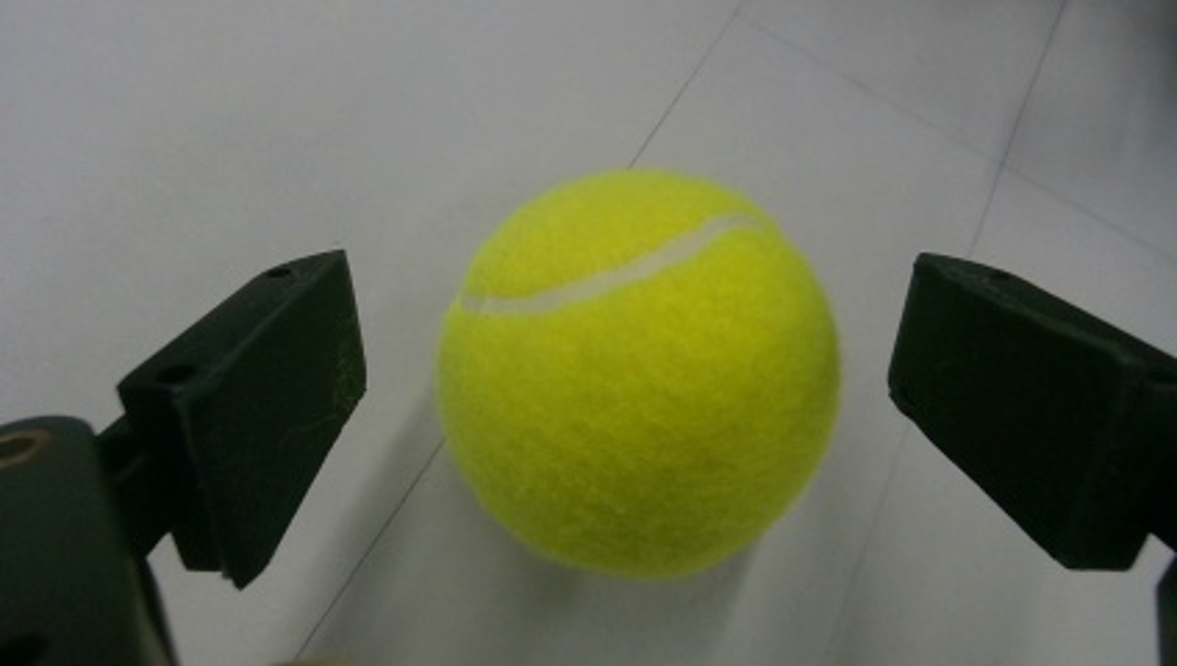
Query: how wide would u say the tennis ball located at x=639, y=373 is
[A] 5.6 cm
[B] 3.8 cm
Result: [A]
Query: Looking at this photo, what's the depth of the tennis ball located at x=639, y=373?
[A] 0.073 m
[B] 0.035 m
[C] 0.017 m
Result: [A]
